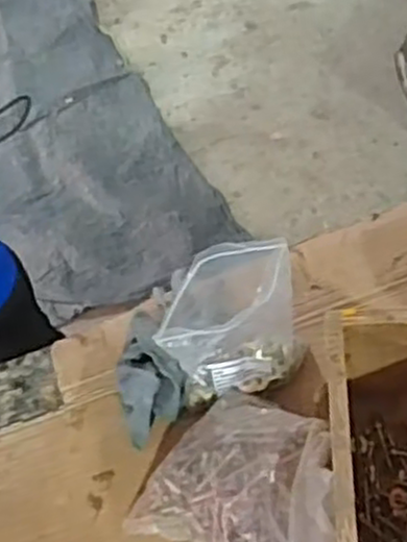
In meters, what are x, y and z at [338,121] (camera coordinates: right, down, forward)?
(0.340, -0.377, 1.884)

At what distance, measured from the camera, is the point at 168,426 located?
815mm

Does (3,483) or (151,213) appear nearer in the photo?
(3,483)

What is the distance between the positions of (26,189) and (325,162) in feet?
2.444

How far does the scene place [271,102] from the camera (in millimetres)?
1987

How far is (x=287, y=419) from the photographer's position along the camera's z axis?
0.712 metres

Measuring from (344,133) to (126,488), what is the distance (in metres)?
1.263

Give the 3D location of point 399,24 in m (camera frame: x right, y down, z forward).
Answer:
(0.558, -0.706, 2.082)

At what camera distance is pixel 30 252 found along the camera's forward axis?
187.0 cm

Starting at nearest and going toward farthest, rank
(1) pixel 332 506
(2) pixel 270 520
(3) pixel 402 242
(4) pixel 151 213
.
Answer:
(1) pixel 332 506, (2) pixel 270 520, (3) pixel 402 242, (4) pixel 151 213

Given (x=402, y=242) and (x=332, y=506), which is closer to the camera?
(x=332, y=506)

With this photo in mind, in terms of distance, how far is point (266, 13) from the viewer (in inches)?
84.88

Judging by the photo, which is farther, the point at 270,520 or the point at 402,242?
the point at 402,242

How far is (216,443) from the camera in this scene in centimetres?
72.2

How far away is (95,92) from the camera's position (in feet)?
6.754

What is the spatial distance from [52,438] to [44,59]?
60.65 inches

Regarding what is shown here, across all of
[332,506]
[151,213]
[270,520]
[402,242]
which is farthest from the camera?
[151,213]

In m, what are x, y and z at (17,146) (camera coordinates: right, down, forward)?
(-0.475, -0.326, 2.020)

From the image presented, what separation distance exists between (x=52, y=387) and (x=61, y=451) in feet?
0.246

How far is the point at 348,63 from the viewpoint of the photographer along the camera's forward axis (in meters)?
1.968

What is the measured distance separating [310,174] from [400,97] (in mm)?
315

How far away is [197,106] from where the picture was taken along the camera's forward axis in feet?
6.636

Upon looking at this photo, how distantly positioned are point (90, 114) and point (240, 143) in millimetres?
410
